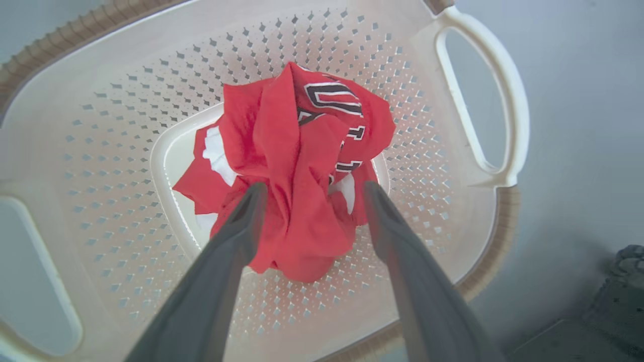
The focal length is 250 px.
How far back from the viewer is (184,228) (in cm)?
26.2

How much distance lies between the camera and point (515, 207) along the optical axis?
6.43 inches

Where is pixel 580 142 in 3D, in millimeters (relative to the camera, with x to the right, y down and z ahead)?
(351, -43, 321)

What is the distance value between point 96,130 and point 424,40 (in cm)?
25.1

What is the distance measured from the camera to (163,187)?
24.9 cm

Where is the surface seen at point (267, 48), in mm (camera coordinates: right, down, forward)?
(-43, -102, 201)

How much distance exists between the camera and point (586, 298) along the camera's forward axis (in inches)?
13.36

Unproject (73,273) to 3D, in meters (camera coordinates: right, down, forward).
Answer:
(-0.152, 0.061, 0.147)

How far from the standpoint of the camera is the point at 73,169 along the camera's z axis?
16.2 centimetres

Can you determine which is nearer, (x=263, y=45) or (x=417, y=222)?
(x=263, y=45)

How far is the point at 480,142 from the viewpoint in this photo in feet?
1.018

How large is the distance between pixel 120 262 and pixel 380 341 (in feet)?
0.628

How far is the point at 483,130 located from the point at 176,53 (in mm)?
335

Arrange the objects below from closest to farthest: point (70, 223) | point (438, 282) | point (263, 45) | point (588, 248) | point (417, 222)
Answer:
point (438, 282)
point (70, 223)
point (263, 45)
point (417, 222)
point (588, 248)

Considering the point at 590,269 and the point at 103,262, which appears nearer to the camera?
the point at 103,262

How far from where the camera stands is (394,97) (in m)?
0.252

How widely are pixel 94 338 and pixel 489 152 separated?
0.408 m

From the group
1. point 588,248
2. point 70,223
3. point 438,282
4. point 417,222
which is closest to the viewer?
point 438,282

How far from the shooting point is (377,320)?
0.174m

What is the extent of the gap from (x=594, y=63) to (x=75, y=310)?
23.19 inches

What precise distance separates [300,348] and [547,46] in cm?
44.2

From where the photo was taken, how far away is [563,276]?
336mm
